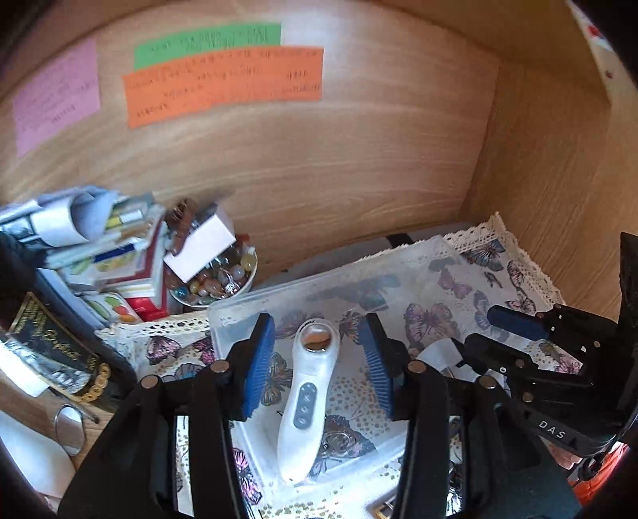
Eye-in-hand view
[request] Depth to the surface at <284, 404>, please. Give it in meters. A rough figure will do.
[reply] approximately 0.19 m
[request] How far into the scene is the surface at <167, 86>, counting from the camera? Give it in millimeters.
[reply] approximately 158 mm
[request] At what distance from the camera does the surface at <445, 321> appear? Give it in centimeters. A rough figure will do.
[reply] approximately 26 cm
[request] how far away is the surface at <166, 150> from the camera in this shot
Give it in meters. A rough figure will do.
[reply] approximately 0.20 m
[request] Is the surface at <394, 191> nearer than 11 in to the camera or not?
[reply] no
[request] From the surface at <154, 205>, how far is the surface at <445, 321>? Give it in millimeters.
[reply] approximately 366 mm
